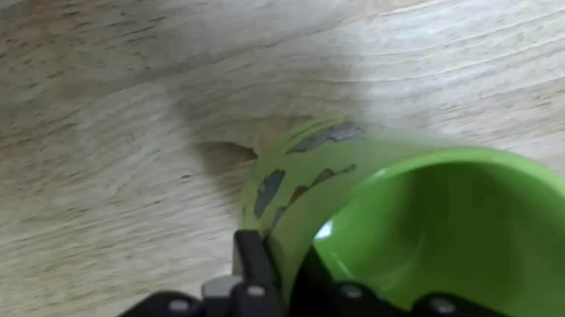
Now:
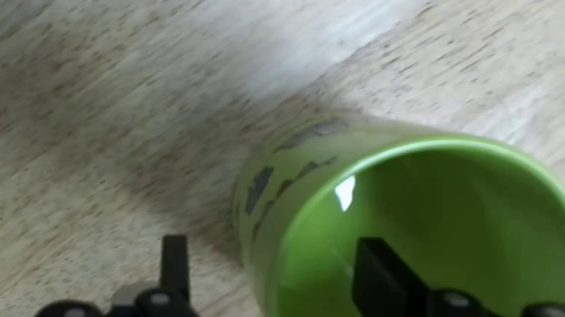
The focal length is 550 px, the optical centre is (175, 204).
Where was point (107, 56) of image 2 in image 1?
out of view
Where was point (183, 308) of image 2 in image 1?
on the gripper
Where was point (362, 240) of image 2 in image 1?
on the gripper
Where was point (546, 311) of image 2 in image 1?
on the gripper
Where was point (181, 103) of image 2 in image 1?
out of view
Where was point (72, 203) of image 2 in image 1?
out of view
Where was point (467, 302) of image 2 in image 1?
on the gripper
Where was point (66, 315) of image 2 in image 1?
on the gripper
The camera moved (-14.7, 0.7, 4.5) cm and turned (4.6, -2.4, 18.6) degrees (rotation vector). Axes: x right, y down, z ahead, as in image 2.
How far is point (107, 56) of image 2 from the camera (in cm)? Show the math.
Same point in image 1: out of view, so can't triangulate
Depth by eye ≈ 22.0 cm
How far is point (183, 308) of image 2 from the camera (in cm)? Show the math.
Same point in image 1: it moves with the camera, so can't triangulate
Depth by eye ≈ 12.2 cm
